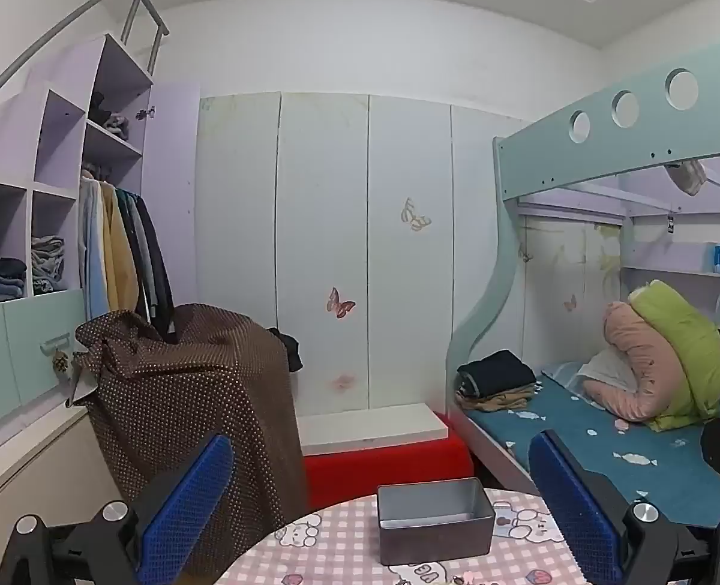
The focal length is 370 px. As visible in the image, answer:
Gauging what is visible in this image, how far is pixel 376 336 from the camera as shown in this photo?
1.654 m

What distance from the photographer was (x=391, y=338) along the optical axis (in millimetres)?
1665

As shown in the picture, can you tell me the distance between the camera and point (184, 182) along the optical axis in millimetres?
1417

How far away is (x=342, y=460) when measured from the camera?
1290 mm

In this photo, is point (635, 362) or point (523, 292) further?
point (523, 292)

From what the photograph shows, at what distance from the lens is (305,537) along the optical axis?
0.428 metres

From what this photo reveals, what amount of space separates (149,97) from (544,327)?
222.9cm

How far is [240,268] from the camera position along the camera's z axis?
1.544 metres

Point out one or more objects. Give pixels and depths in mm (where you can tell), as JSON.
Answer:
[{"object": "red bench", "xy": [382, 463], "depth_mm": 1315}, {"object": "grey open metal box", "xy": [433, 520]}, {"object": "blue mattress", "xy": [622, 445], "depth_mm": 999}]

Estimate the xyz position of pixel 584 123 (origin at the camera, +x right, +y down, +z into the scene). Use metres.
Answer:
(0.818, -0.660, 1.107)

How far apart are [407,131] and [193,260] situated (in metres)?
1.105

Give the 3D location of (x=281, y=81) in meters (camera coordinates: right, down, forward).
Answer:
(-0.376, -0.988, 1.505)

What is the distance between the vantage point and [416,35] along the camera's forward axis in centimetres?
158.1

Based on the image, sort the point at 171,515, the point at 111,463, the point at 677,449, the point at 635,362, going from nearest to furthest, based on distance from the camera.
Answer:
the point at 171,515 → the point at 111,463 → the point at 677,449 → the point at 635,362

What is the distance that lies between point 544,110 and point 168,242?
6.579ft

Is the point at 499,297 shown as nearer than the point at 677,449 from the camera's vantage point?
No

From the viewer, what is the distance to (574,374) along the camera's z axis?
1.608 m

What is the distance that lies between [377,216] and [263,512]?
124.6cm
